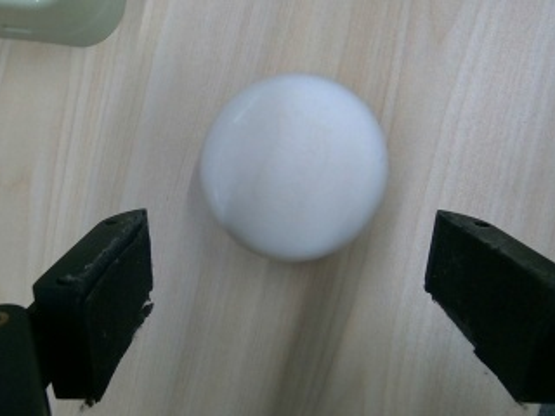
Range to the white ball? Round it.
approximately 12cm

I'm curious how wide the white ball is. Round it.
approximately 6cm

